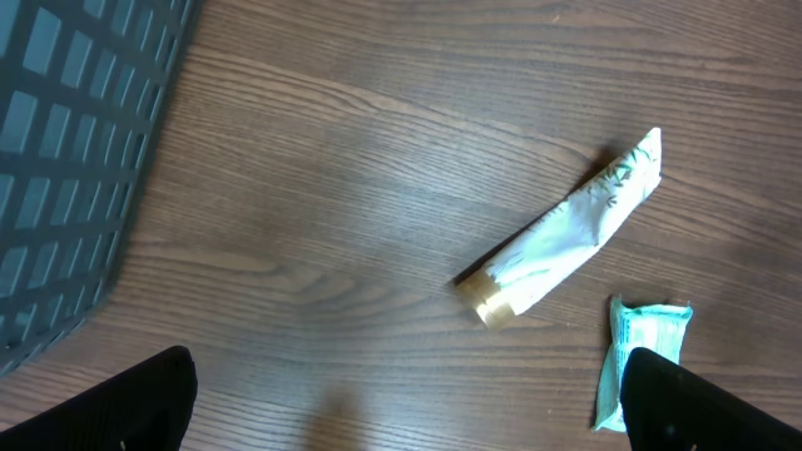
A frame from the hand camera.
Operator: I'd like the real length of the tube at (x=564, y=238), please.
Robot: That's around 201 mm.
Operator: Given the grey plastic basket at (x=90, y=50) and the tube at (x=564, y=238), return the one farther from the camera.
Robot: The tube, I'd say.
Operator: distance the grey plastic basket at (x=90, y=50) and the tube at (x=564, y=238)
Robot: Roughly 340 mm in a straight line.
